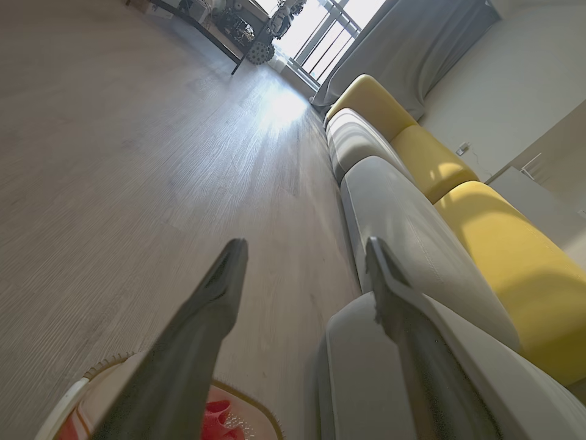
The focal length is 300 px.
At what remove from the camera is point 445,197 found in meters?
1.818

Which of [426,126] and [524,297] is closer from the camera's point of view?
[524,297]

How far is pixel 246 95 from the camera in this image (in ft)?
6.564

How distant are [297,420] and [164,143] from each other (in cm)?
89.3

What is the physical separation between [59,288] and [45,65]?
753 mm

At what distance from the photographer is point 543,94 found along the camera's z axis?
2.040m

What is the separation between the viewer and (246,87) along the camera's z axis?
2.126m

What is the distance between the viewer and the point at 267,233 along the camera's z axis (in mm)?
1056

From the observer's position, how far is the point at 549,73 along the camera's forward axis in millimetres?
2107

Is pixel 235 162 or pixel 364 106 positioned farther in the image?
pixel 364 106

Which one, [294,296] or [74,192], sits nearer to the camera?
[74,192]

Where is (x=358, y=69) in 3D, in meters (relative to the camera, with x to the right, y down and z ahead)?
(0.716, -1.669, 3.233)

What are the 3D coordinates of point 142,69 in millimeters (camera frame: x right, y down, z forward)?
(-635, -633, 1274)

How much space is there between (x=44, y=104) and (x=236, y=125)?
84.5 cm

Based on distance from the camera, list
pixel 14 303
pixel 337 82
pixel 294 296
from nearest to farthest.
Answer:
pixel 14 303, pixel 294 296, pixel 337 82

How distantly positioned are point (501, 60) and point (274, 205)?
2.963m

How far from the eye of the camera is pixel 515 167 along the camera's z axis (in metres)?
1.947

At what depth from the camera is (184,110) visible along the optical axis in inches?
50.20

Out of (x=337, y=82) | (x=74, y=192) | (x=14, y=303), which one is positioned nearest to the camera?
(x=14, y=303)

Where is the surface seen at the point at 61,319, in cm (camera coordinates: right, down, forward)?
(-37.2, 16.0, 50.0)

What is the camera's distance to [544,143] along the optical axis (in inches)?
73.85

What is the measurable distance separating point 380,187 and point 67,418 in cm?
130.9

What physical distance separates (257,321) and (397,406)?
38.4 cm
